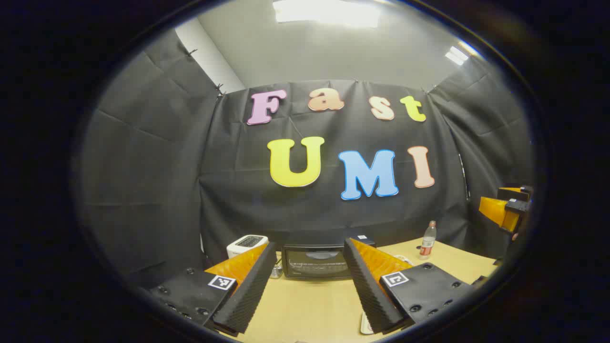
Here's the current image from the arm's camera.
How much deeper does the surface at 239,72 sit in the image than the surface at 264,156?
124.1 centimeters.
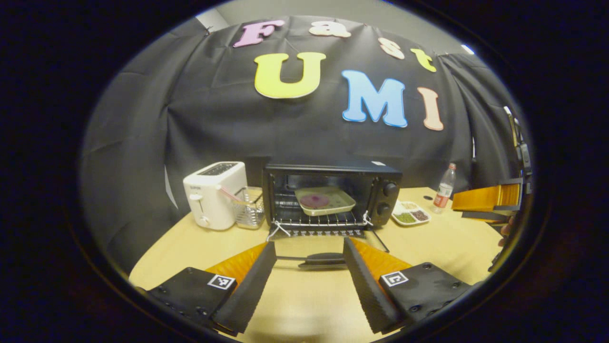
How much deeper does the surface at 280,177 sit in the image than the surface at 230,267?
26.5 centimeters.
